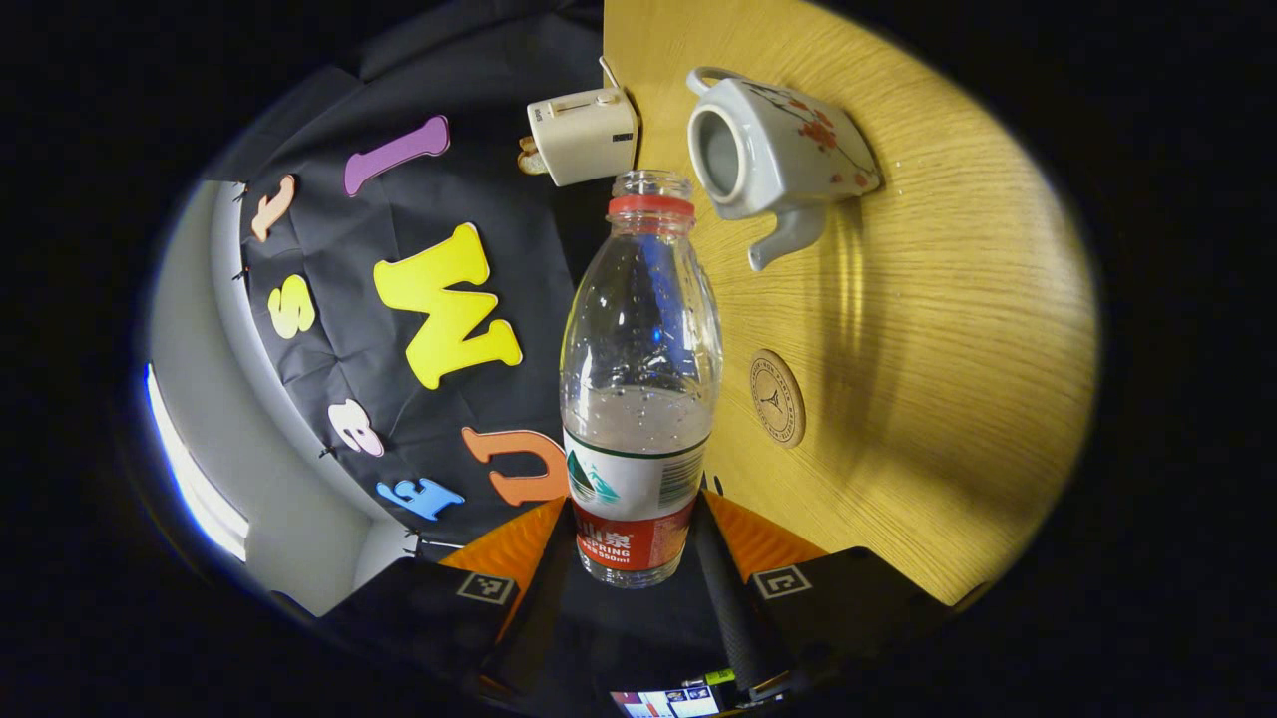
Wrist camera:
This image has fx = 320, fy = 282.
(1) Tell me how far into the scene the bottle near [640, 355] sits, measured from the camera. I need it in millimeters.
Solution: 92
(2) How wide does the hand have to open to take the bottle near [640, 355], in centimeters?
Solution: 5.2
